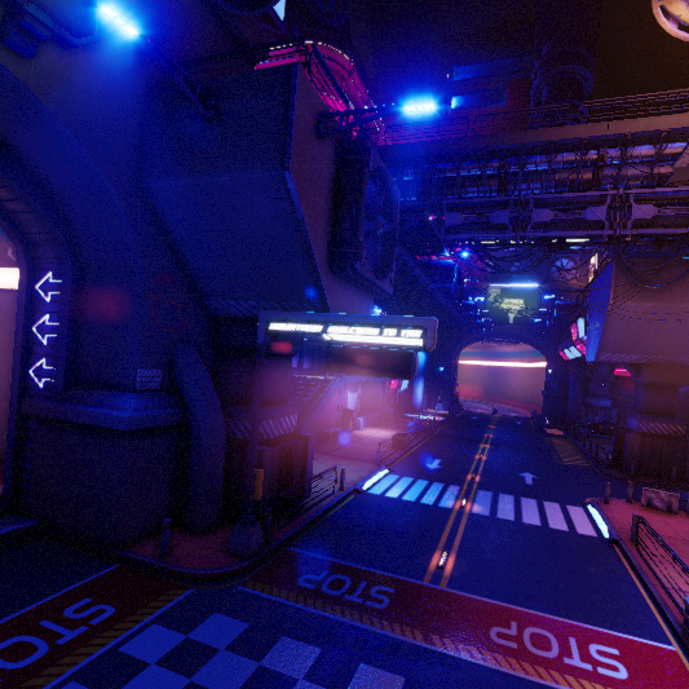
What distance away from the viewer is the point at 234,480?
47.8 ft

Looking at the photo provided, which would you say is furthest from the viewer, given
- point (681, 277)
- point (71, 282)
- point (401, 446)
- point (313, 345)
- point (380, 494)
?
point (313, 345)

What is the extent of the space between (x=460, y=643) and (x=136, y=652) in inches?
270

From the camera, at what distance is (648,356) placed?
2637cm

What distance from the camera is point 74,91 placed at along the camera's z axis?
1088 centimetres

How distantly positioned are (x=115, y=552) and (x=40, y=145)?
11.2 m

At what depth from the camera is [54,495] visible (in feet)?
42.9

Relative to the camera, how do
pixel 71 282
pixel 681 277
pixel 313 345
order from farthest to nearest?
1. pixel 313 345
2. pixel 681 277
3. pixel 71 282

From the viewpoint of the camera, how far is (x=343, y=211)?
13.1 meters

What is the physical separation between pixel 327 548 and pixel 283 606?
11.2ft

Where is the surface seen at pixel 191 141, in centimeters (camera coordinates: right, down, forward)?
(-421, -561, 1204)

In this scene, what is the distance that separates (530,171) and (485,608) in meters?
22.5

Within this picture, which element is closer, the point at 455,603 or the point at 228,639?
the point at 228,639

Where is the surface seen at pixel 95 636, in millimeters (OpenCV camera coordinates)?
(-5172, 6098, 8534)

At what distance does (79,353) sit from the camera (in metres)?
13.7

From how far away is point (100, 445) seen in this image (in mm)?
12464

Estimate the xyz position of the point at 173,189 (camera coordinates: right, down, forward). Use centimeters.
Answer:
(-488, -443, 1241)

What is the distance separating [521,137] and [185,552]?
24.8m

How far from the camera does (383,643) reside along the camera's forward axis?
8.77m

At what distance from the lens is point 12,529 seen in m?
12.3

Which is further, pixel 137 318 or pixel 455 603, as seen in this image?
pixel 137 318

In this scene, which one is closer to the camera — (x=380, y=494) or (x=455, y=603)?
(x=455, y=603)

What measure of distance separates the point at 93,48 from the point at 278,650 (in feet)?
49.5
